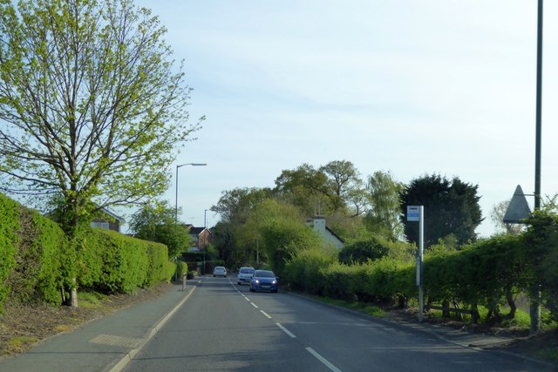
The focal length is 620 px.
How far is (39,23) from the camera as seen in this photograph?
19.1 m

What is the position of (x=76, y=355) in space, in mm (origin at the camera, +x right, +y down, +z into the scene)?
(-3822, 3189, 11656)

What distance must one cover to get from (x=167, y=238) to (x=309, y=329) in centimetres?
3656

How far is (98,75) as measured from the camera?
66.4 ft

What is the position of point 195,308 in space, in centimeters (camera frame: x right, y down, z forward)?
(-355, 524, 2636)

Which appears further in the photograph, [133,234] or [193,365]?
[133,234]

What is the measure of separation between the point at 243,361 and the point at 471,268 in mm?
7137

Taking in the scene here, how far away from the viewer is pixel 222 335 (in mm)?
16109

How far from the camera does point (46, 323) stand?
15.9 meters

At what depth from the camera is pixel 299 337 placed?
1585cm

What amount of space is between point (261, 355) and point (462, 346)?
499 cm

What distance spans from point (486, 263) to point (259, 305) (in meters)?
15.5

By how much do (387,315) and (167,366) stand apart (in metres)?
12.8

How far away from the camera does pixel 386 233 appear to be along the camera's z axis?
216 ft

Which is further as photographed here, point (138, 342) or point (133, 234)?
point (133, 234)

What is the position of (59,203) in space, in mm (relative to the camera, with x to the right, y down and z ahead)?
(-7254, 577, 20453)

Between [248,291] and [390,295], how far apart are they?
71.8 ft

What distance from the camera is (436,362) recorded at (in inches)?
469

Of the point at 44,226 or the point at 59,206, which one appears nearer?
the point at 44,226

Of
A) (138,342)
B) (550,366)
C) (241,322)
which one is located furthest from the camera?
(241,322)

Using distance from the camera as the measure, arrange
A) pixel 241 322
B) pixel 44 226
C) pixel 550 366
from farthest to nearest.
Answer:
pixel 241 322 > pixel 44 226 > pixel 550 366

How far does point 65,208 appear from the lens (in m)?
20.6

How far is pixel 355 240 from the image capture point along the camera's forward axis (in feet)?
123
